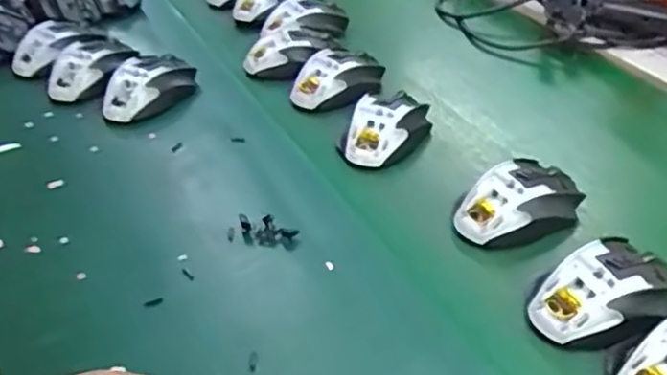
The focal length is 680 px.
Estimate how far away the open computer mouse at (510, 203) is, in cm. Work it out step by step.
Endpoints: (453, 227), (573, 180)
Physical size ≈ 11.0 cm
Size in the image = √((573 - 453)² + (227 - 180)²) = 129 px
Distance from the camera = focal length · physical size / size in the image = 680 · 11.0 / 129 = 58.0 cm
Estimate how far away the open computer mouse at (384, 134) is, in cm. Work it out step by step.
Endpoints: (343, 133), (429, 133)
Physical size ≈ 8.6 cm
Size in the image = 429 - 343 = 86 px
Distance from the camera = focal length · physical size / size in the image = 680 · 8.6 / 86 = 68.0 cm
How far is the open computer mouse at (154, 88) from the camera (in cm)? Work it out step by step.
Endpoints: (103, 97), (196, 73)
Physical size ≈ 10.5 cm
Size in the image = √((196 - 103)² + (97 - 73)²) = 96 px
Distance from the camera = focal length · physical size / size in the image = 680 · 10.5 / 96 = 74.4 cm
